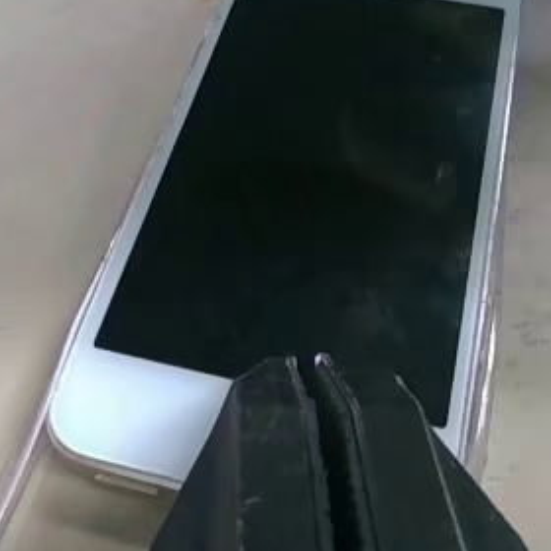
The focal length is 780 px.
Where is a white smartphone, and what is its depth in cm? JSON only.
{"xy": [296, 270], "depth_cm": 11.7}
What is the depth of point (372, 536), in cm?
6.3
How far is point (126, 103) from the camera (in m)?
0.149
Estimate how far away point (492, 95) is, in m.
0.138
